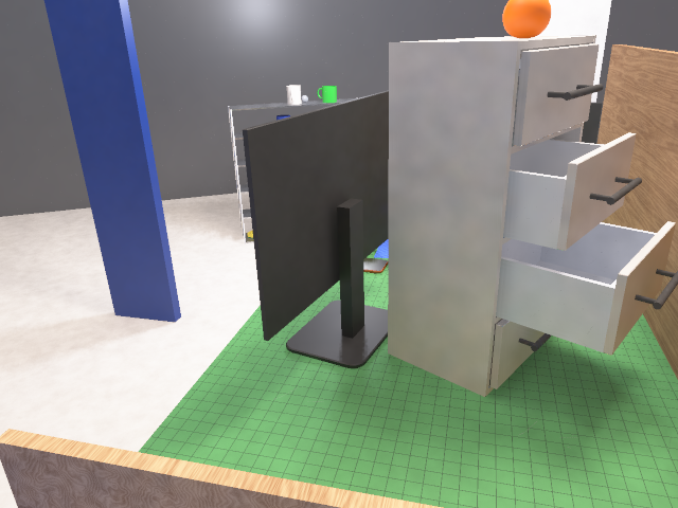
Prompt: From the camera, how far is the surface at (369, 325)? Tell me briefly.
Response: Close to 108.8cm.

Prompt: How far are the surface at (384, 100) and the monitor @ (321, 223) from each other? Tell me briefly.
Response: ~32.3cm

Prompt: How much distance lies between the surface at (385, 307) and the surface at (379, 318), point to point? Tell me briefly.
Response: Estimated: 6.7cm.

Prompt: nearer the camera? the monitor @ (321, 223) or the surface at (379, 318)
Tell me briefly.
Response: The monitor @ (321, 223), it seems.

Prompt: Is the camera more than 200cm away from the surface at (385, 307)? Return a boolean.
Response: False

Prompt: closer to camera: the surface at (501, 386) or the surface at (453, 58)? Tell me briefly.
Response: The closer one is the surface at (453, 58).

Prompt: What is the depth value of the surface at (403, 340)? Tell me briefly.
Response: That's 96.9cm.

